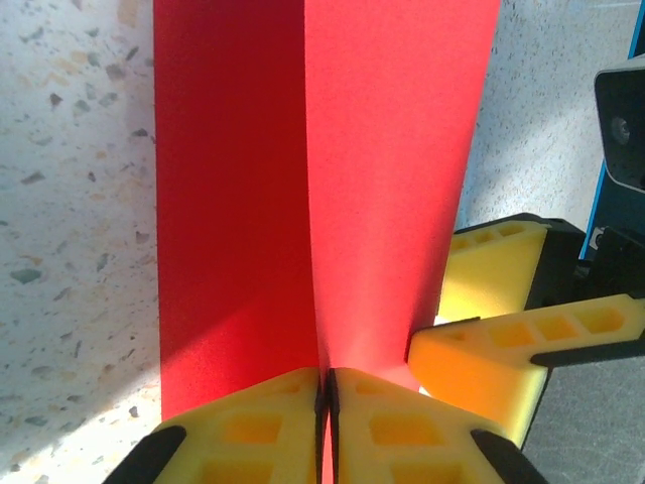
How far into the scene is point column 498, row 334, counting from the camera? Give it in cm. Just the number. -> 11.3
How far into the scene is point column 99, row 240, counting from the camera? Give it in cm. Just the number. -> 7.8
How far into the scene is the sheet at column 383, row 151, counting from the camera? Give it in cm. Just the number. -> 8.5
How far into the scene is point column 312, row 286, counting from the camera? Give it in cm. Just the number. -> 8.2
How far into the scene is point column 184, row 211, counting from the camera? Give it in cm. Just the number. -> 8.3
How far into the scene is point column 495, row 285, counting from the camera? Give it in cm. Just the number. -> 16.4
